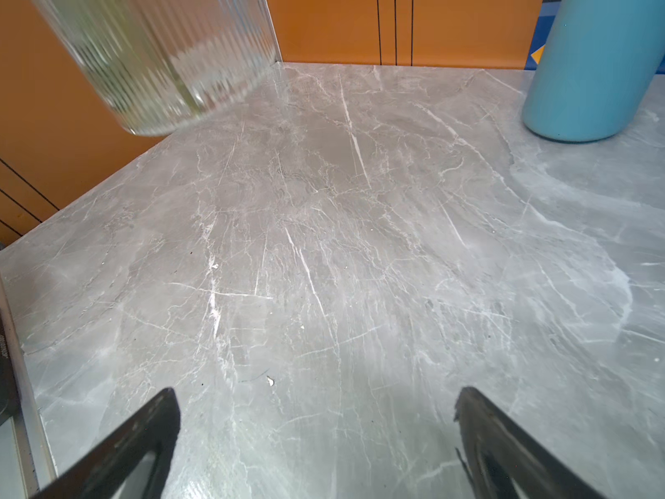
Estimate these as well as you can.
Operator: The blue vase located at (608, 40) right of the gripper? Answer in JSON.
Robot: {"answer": true}
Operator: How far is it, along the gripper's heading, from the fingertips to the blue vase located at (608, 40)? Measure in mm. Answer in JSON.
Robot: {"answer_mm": 231}
